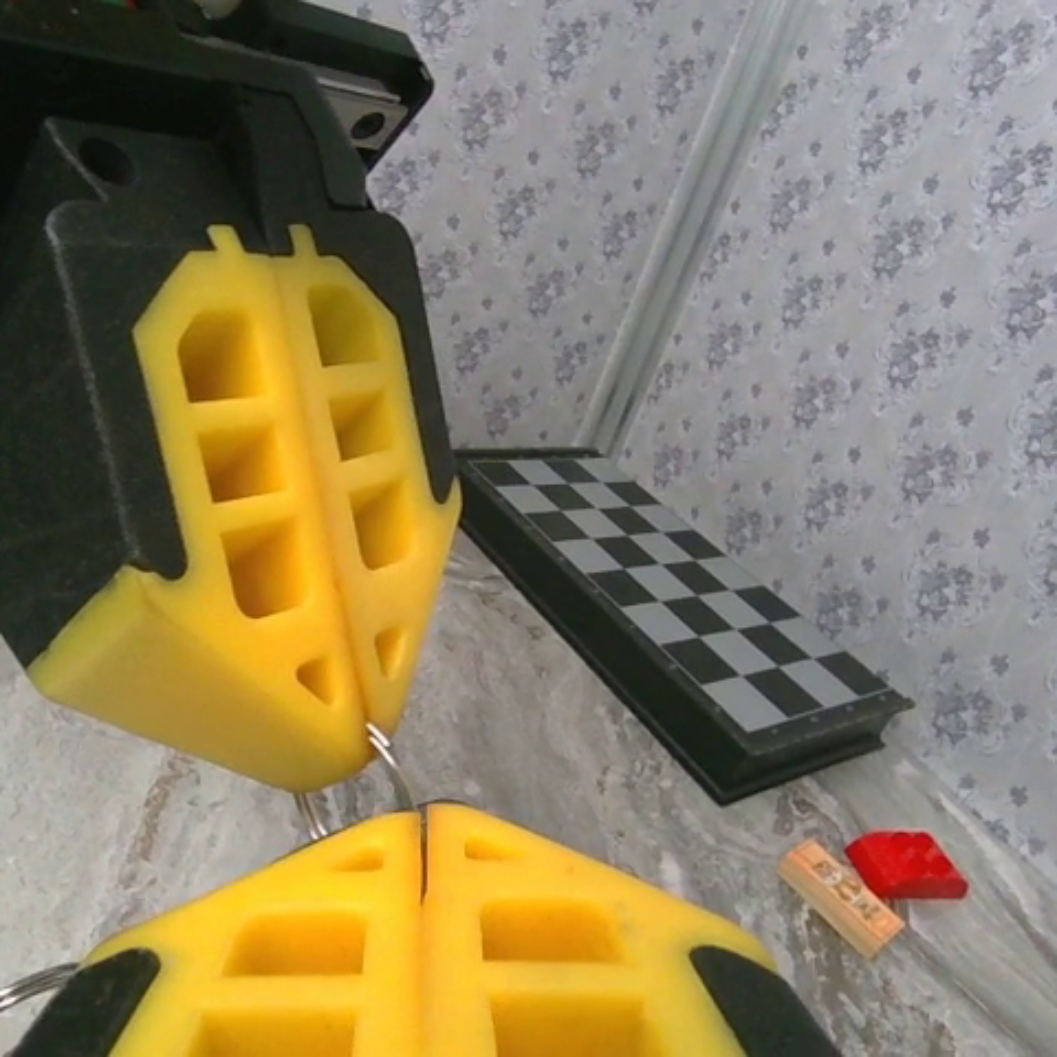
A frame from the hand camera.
1. The small red block at (901,864): how long? Use a full sentence.
The true length of the small red block at (901,864), not its pixel size, is 5.6cm.
2. At what distance from the camera does the small red block at (901,864) appear? Use a full sentence.
The image puts the small red block at (901,864) at a depth of 47.8cm.
3. What's the minimum gripper opening that fits around the small red block at (901,864)? Use a full sentence.
Side to side, the width of the small red block at (901,864) is about 3.7cm.
